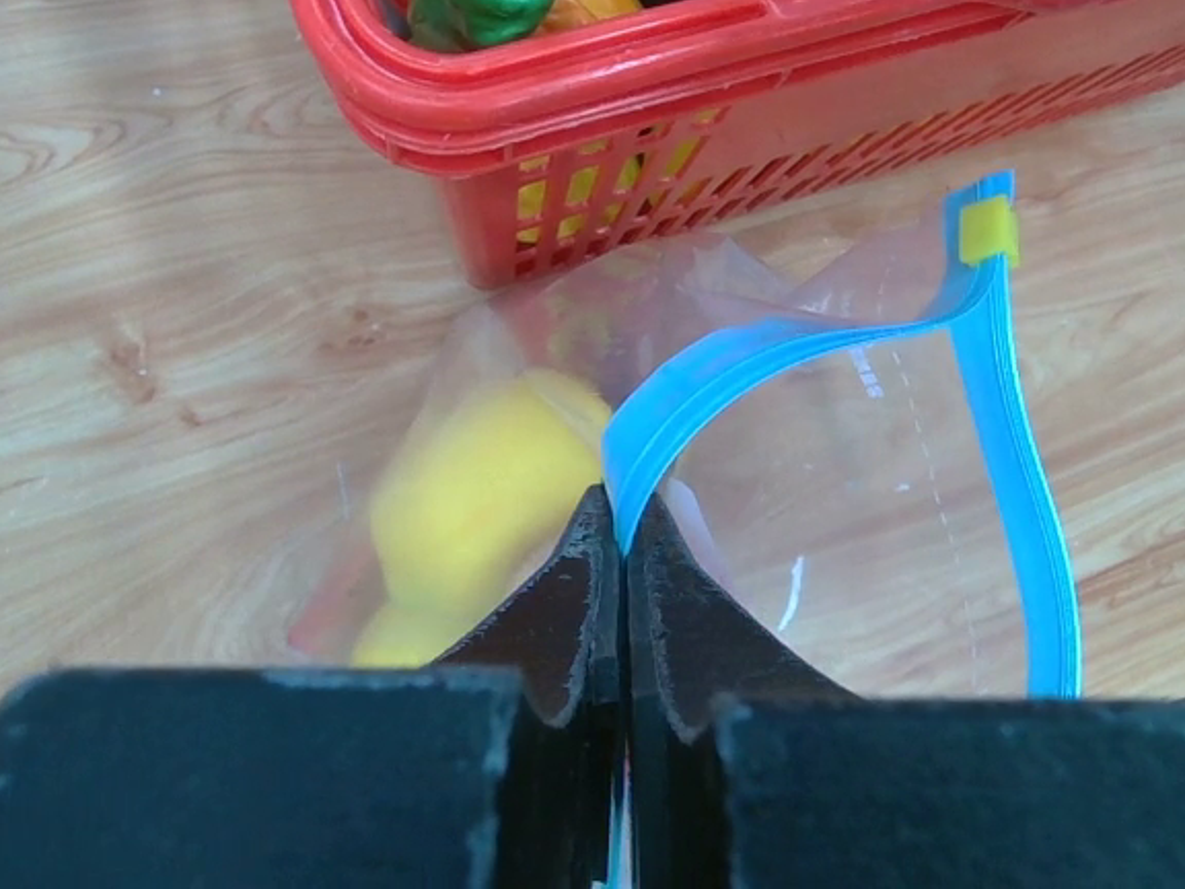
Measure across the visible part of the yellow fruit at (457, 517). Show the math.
Real span ≈ 9.1 cm
Edges: (390, 595), (577, 378)
Apparent span = √((577 − 390)² + (595 − 378)²) = 286 px
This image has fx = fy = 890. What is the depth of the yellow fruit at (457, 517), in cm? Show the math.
Distance from the camera = focal length × real span ÷ apparent span = 890 × 9.1 ÷ 286 = 28.3 cm
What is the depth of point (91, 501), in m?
0.342
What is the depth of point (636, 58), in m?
0.149
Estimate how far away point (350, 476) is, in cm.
36.1
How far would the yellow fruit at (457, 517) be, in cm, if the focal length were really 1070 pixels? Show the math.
Distance from the camera = focal length × real span ÷ apparent span = 1070 × 9.1 ÷ 286 = 34.0 cm
